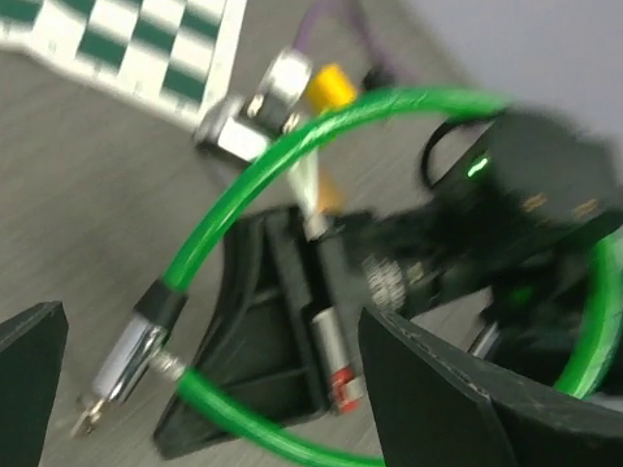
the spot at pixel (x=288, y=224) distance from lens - 26.3 centimetres
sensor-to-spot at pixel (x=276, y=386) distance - 26.8 centimetres
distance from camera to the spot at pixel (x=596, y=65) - 68.8 centimetres
